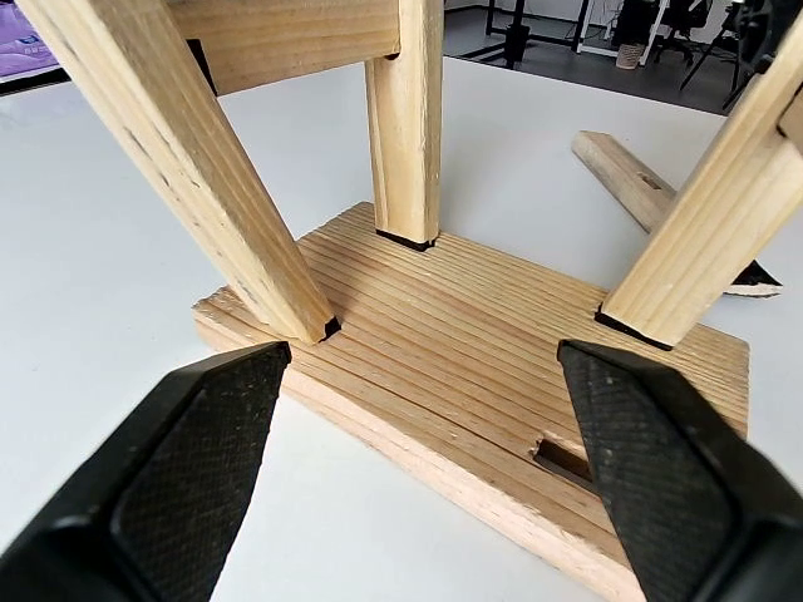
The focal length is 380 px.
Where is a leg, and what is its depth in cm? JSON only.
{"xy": [116, 47], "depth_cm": 8.7}
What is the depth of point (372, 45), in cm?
15.9
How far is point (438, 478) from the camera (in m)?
0.148
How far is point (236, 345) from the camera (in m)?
0.179
